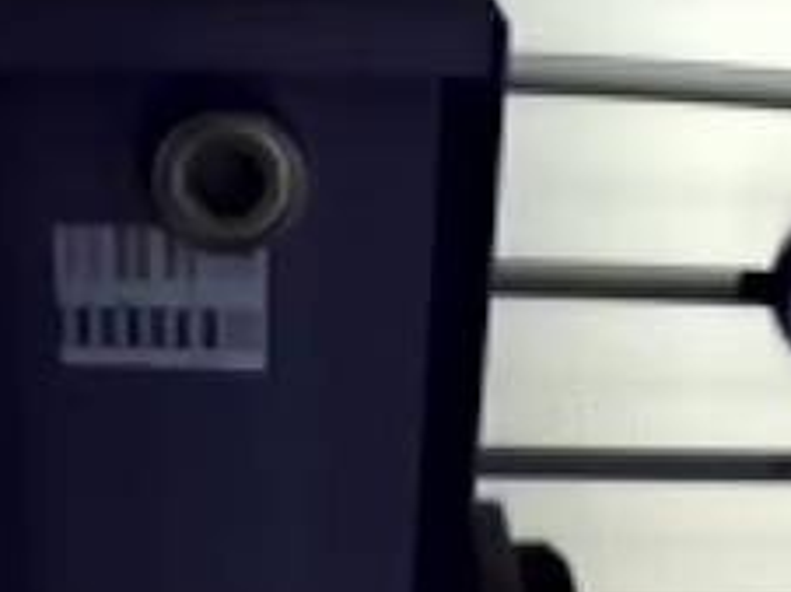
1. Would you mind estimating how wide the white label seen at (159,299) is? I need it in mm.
34 millimeters.
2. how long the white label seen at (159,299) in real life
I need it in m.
0.049 meters.
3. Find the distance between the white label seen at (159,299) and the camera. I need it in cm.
31.4 centimeters.
